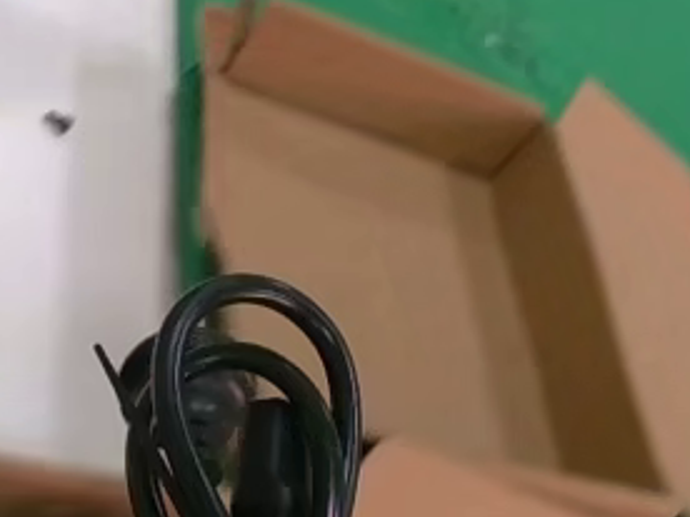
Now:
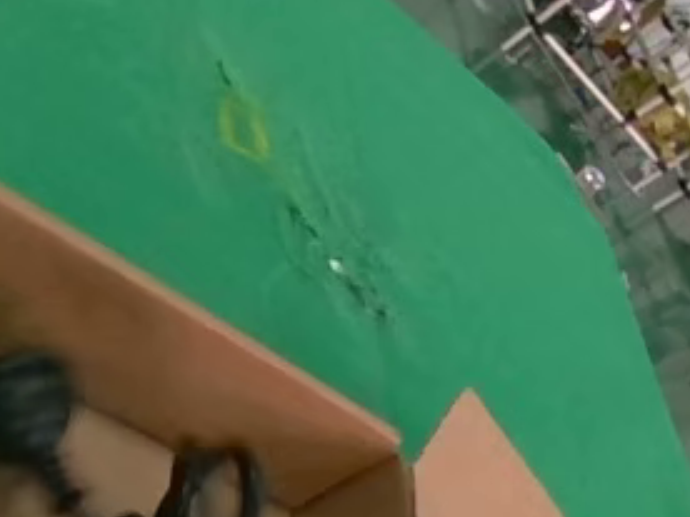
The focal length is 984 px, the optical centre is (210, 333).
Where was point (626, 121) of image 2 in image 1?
out of view
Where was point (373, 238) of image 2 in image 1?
[517, 18]
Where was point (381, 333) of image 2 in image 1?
[534, 78]
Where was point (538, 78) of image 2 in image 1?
out of view
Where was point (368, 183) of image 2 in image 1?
out of view
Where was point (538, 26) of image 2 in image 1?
out of view
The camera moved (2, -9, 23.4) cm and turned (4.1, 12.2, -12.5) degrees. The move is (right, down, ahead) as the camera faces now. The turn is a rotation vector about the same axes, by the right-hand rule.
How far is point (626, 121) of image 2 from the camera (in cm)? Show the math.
Same point in image 1: out of view, so can't triangulate
Depth by eye ≈ 438.0 cm
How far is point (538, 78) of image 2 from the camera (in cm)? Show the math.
Same point in image 1: out of view, so can't triangulate
Depth by eye ≈ 428.8 cm
